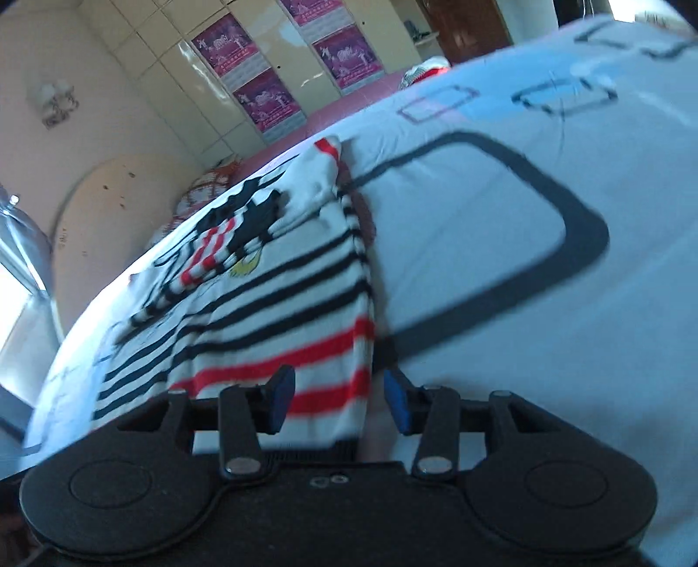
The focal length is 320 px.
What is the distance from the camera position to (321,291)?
25.8 centimetres

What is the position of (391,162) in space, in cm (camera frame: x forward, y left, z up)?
(35.7, -5.8, 16.1)

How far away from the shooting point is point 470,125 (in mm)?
331

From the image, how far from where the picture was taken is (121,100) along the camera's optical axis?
1734 mm

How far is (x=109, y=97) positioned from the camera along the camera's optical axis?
1.621 m

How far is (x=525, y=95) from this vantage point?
31.3 centimetres

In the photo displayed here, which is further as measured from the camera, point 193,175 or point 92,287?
point 193,175

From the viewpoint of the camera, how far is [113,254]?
1.385m

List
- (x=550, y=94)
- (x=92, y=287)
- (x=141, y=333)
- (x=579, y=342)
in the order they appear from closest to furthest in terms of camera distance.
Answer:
(x=579, y=342) < (x=550, y=94) < (x=141, y=333) < (x=92, y=287)

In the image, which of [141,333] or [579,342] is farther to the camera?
[141,333]

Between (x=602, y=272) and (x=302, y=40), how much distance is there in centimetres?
276.2

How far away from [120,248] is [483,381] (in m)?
1.833

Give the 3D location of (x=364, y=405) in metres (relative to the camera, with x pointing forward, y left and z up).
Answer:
(0.174, -0.013, -0.059)

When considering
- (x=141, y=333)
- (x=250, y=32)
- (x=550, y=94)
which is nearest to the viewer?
(x=550, y=94)

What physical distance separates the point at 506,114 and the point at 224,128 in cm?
274.2

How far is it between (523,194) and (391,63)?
271.5cm

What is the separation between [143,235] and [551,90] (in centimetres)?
197.3

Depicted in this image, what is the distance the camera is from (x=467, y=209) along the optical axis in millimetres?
246

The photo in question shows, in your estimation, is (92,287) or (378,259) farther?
(92,287)

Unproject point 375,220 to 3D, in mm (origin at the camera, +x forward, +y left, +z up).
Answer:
(296, -31, 73)

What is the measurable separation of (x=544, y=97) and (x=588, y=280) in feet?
0.968

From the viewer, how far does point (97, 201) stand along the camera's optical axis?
1357 mm

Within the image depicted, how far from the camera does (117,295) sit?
2.308 feet
